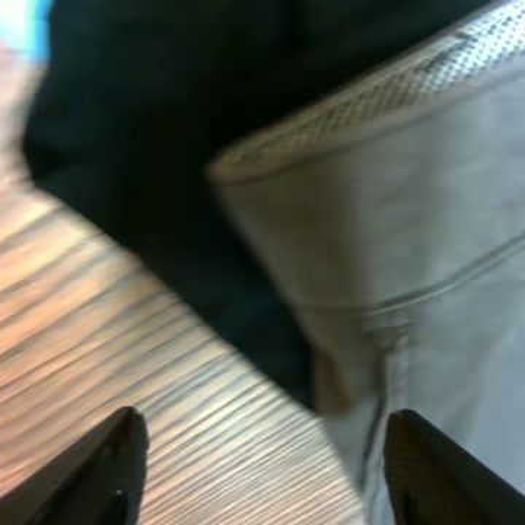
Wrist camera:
Along where the gripper points, the separation between its tips and the cloth at (480, 209) is 68 millimetres.
In the left-right direction, the black garment at (175, 73) is displaced from the claw by 23 millimetres to the left.
From the hand's current position, the cloth at (480, 209) is to the right.
The gripper, to aim squarely at the cloth at (480, 209), must move in the image up.
